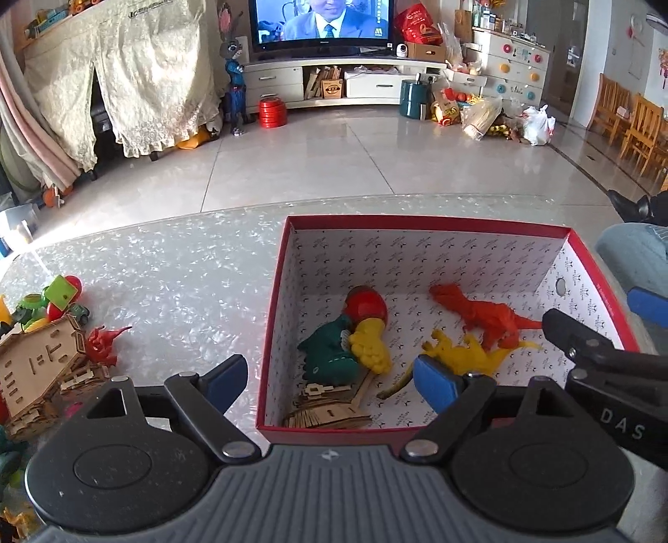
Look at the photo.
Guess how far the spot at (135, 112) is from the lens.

1.27 meters

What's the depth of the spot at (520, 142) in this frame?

1.62 meters

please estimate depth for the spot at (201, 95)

1.40 meters

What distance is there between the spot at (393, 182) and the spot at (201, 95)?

1.19 meters

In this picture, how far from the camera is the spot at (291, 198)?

1.17 meters

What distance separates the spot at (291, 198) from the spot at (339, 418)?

1.07 meters

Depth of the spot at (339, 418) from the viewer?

0.20 meters

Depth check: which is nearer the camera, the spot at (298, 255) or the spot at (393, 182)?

The spot at (298, 255)

